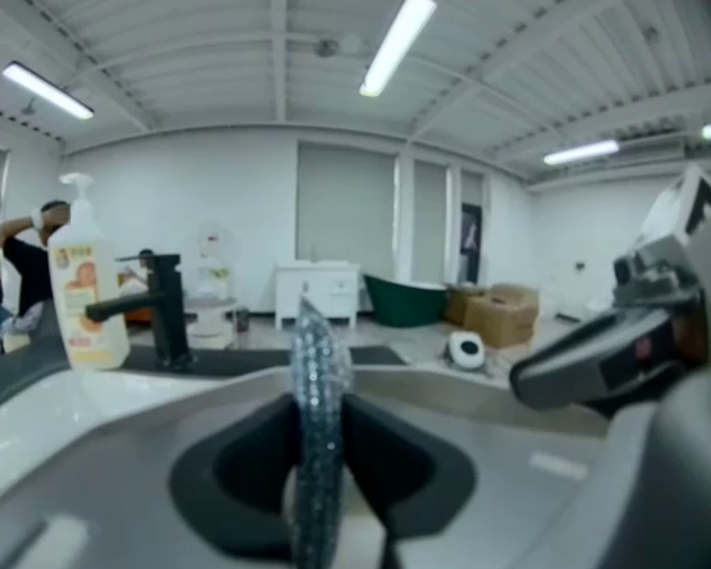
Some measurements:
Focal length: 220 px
**Does the surface at (438, 236) appear closer to the camera than the surface at (438, 106) in this picture? Format: JSON**
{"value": false}

**Does the surface at (173, 251) appear closer to the camera than the surface at (421, 118) in this picture? Format: JSON**
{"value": true}

**Does the surface at (443, 149) appear closer to the camera than the surface at (508, 304) in this picture? Format: JSON**
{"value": false}

**What's the depth of the surface at (481, 246) in this frame, in meters? Roughly is fine. Format: JSON**
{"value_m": 4.0}

**Any idea how far the surface at (443, 149) is from the surface at (438, 236), in meters? Roughly is fine. Format: JSON**
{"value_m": 1.5}

